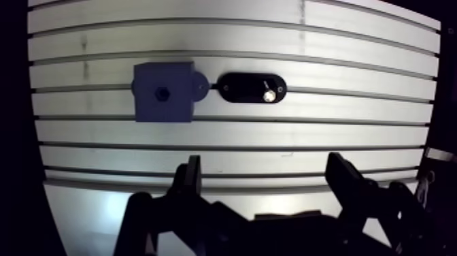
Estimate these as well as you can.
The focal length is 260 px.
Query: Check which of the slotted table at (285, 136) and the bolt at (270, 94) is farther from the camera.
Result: slotted table
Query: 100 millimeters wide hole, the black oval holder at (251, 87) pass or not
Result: Yes
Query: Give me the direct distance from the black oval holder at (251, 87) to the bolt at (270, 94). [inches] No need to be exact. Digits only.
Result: 2
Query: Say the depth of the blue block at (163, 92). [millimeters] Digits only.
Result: 332
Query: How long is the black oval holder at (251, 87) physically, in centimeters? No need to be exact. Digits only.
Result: 12
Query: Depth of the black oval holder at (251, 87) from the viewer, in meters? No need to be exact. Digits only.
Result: 0.39
